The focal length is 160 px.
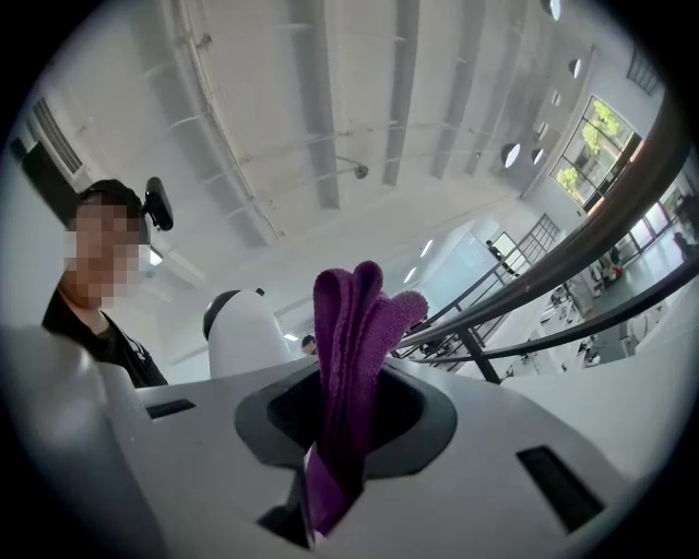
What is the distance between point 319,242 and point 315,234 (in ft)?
0.73

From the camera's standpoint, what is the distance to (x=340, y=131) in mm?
1947

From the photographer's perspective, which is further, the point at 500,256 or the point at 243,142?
the point at 500,256

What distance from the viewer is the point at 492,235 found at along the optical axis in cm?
469.5

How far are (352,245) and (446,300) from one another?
5.55m

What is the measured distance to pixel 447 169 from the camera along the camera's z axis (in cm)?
365.1

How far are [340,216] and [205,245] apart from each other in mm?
2559

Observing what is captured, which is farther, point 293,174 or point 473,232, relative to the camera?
point 473,232

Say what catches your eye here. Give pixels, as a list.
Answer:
- folded cloth [350, 326]

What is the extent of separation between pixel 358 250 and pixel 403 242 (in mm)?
919

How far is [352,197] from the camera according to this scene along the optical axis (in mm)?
3268

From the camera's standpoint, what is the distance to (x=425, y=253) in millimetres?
5936

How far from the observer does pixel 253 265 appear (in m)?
2.81

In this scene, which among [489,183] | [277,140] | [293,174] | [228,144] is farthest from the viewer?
[489,183]

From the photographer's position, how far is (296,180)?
2.38m

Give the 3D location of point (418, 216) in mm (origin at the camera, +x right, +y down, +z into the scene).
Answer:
(1569, -1334, 3406)

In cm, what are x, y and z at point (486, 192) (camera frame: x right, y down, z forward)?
(424.1, -257.4, 386.3)

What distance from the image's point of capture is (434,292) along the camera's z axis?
22.803ft
